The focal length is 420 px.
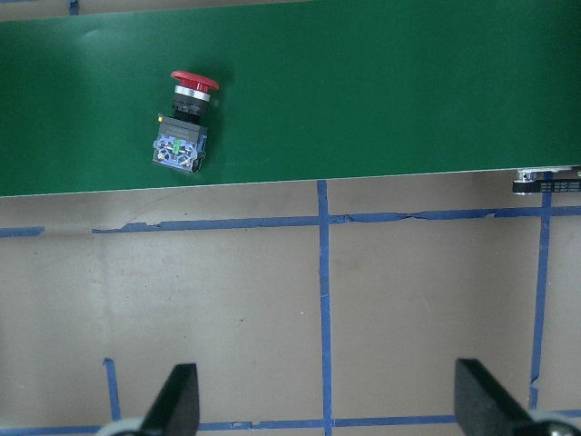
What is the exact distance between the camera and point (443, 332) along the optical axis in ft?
1.543

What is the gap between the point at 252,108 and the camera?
14.39 inches

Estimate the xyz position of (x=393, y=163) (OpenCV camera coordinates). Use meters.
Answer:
(0.088, -0.048, 0.368)

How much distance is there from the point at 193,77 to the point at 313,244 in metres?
0.208

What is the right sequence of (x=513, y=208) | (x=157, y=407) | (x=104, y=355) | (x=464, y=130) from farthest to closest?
1. (x=104, y=355)
2. (x=513, y=208)
3. (x=464, y=130)
4. (x=157, y=407)

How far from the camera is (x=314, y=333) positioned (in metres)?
0.472

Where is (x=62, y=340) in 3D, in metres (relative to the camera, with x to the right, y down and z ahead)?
(-0.259, 0.138, 0.474)

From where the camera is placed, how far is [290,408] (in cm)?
48.6

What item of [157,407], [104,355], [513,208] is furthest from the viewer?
[104,355]

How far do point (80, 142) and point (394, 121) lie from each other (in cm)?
27.5

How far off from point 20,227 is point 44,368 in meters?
0.164

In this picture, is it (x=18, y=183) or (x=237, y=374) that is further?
(x=237, y=374)

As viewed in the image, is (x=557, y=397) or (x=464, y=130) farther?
(x=557, y=397)

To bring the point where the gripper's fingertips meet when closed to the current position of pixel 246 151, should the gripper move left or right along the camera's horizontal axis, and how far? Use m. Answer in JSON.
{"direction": "left", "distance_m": 0.052}

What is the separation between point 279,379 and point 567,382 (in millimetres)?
330

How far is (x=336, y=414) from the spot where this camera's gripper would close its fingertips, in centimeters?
37.0

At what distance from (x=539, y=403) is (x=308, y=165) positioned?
0.392 meters

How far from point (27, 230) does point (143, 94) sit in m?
0.216

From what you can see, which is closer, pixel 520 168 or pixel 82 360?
pixel 520 168

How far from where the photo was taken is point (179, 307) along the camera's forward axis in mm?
468

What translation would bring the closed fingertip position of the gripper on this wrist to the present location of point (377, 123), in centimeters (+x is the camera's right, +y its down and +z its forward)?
(6.1, -14.0, 20.5)

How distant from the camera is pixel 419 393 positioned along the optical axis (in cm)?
48.2

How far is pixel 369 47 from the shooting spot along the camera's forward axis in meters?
0.358

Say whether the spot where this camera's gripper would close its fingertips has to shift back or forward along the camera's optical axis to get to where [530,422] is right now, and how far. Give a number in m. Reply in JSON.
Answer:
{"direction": "back", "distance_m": 0.050}

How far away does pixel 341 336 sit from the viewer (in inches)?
18.58

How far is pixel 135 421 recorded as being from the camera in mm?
490

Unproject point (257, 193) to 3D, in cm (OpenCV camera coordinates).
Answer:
(-3.7, -2.6, 44.7)
